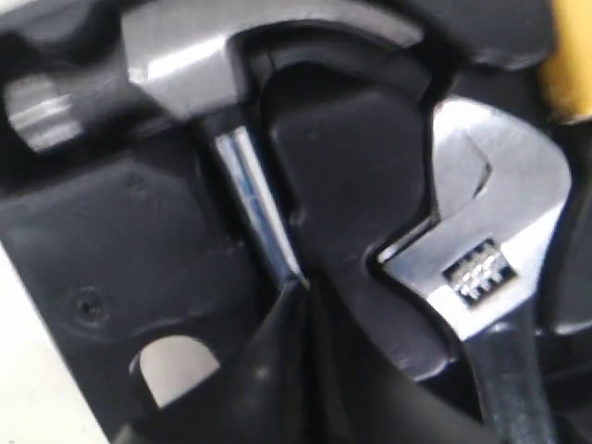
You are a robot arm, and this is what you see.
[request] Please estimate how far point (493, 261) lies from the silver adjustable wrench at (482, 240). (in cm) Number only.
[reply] 0.7
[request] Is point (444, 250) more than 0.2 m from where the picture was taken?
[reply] nope
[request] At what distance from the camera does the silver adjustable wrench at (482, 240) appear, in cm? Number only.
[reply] 11.9
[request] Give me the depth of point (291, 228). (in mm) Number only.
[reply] 118
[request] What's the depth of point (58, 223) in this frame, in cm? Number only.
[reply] 11.1
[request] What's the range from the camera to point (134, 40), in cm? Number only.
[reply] 10.3
